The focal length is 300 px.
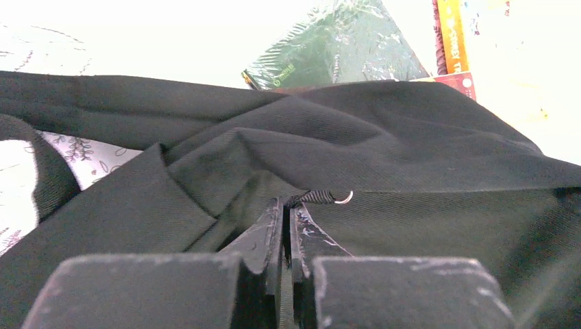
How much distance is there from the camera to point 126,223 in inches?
6.18

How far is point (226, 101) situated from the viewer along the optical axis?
0.188 meters

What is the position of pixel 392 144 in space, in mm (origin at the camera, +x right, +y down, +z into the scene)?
(53, -12, 154)

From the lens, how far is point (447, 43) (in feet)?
1.004

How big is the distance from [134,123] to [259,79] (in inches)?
3.98

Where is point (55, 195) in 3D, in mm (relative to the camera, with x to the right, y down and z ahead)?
(-138, 16, 170)

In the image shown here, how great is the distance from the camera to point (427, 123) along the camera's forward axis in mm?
172

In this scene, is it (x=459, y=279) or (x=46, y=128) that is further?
(x=46, y=128)

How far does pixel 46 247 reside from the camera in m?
0.155

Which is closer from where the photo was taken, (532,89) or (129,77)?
(129,77)

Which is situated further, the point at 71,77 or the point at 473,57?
the point at 473,57

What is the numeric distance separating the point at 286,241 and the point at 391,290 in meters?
0.084

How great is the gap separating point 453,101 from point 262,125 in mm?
123

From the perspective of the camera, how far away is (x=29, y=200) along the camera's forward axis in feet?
0.606

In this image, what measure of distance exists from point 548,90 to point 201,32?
0.462m

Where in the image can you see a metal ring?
(344, 198)

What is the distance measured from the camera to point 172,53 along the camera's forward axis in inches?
8.50

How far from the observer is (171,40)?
0.706 ft
